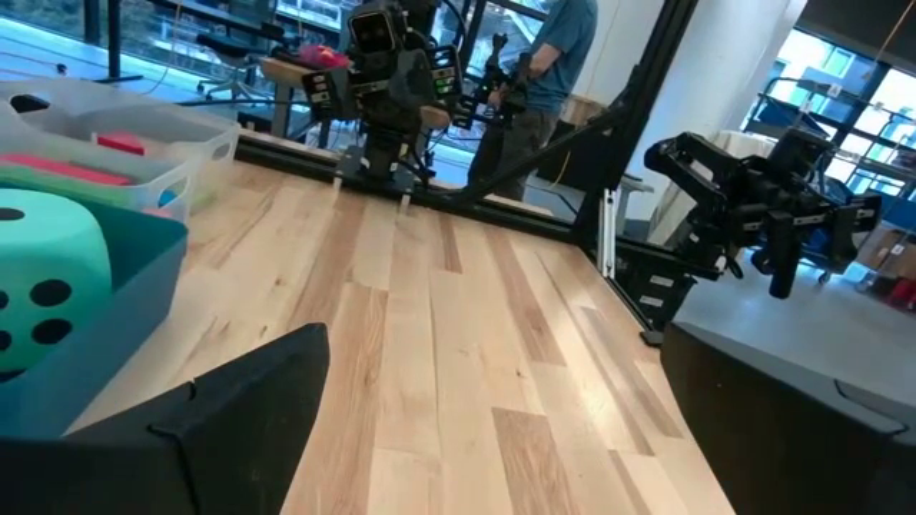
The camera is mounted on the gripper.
Estimate how far the blue bin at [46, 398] sits to the left or right of the gripper tips.
left 20.0 cm

Give the along-axis distance from the fingertip plane to the blue bin.
7.9 cm

